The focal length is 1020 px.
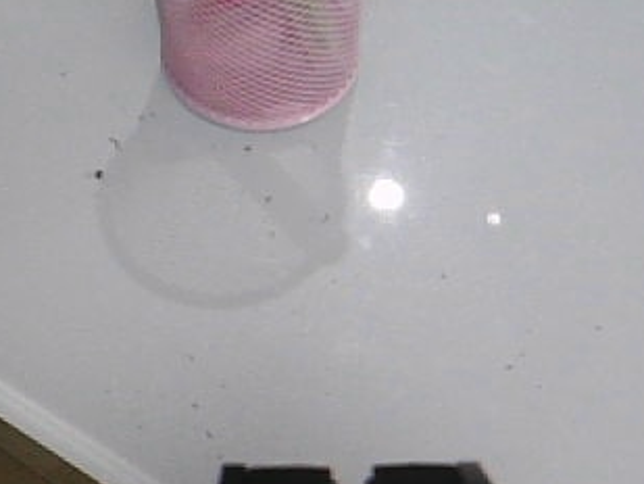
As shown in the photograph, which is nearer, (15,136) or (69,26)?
(15,136)

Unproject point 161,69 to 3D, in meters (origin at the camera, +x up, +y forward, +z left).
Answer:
(0.070, 0.423, 0.066)

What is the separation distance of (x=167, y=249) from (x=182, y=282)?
0.015m

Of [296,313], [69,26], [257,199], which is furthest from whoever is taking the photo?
[69,26]

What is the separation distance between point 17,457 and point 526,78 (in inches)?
33.86

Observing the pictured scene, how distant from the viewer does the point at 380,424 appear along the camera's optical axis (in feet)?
1.137

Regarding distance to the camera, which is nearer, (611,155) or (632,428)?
(632,428)

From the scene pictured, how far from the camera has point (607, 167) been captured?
406 millimetres

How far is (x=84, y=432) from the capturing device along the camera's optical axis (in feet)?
1.117

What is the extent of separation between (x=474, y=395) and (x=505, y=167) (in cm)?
9.9

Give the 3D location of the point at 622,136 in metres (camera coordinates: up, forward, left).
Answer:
(0.042, 0.415, -0.121)

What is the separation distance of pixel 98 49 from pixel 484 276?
7.26 inches

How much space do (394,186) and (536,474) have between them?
123 mm

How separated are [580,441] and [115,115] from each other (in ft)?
0.708

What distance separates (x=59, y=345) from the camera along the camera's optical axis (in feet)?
1.171

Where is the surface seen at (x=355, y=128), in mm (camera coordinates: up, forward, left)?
(45, 411, -13)

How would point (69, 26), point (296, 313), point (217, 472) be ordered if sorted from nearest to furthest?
point (217, 472) < point (296, 313) < point (69, 26)

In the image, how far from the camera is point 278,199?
39.3 centimetres

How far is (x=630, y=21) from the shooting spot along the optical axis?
0.447 meters

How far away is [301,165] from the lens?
15.80 inches

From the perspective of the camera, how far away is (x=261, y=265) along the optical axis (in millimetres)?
377

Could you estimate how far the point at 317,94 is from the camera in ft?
1.320
